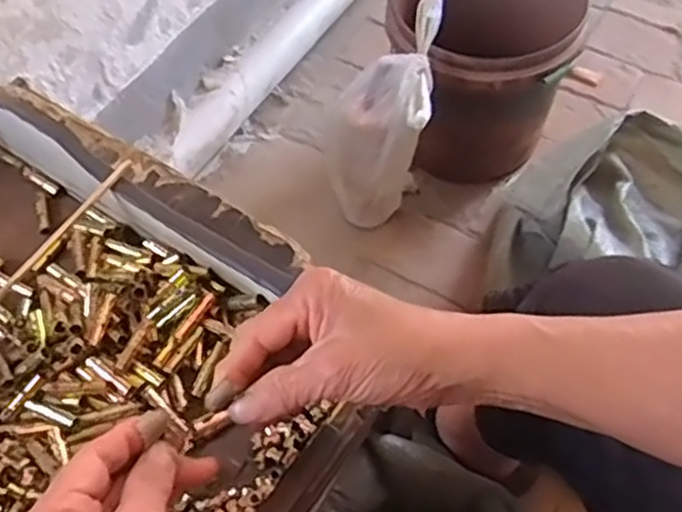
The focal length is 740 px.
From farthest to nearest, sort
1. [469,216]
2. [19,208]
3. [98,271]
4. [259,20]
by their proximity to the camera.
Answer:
1. [259,20]
2. [469,216]
3. [19,208]
4. [98,271]

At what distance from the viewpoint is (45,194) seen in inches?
23.33

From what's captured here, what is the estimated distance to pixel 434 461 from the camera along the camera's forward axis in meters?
0.632

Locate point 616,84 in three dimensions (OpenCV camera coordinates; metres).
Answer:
(0.456, -0.284, 1.222)

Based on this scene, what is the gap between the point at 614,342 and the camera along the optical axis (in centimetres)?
37.2

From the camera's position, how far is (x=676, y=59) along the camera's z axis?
124.4cm

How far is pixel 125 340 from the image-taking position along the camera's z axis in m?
0.498

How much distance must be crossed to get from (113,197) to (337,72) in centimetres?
77.3

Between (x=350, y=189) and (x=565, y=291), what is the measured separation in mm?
541

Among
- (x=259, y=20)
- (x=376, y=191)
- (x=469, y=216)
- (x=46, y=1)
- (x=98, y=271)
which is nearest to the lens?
(x=98, y=271)

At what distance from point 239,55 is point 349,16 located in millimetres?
268

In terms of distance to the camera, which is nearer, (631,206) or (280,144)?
(631,206)

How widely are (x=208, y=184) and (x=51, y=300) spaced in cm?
59.7

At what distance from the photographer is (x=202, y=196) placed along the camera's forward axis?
2.003 feet

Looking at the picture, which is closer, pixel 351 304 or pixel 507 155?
pixel 351 304

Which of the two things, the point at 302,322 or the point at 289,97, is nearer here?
the point at 302,322

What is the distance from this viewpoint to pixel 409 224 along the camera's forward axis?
3.504 ft

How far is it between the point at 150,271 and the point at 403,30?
0.562 metres

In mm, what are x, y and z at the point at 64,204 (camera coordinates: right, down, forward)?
(-227, -42, 596)

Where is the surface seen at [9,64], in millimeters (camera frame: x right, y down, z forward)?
(-368, -212, 796)

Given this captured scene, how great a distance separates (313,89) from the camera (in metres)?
1.230

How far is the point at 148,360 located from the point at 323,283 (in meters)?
0.185

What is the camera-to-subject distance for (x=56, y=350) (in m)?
0.497
